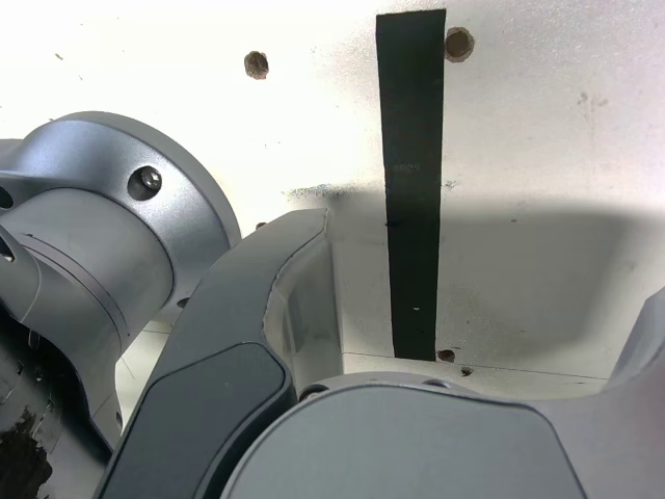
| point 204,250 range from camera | 16.8 cm |
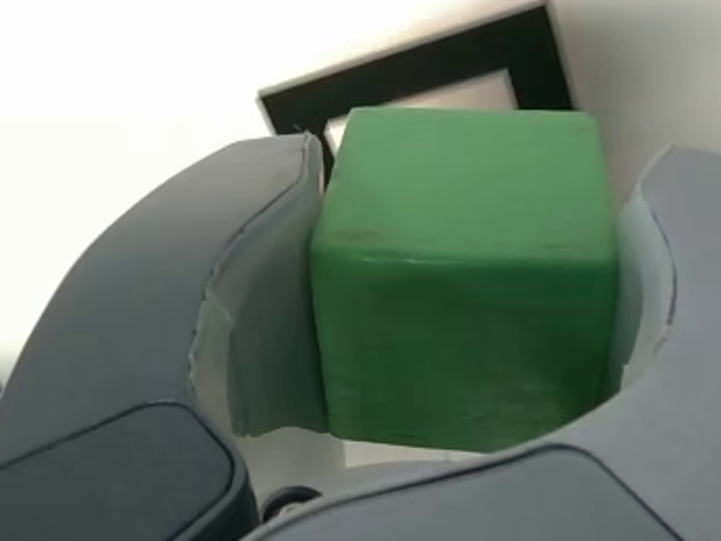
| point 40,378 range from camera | 7.9 cm |
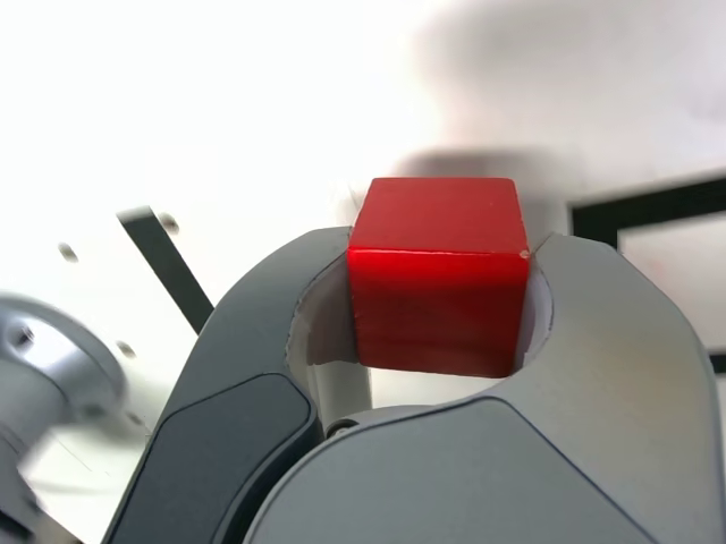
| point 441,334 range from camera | 10.5 cm |
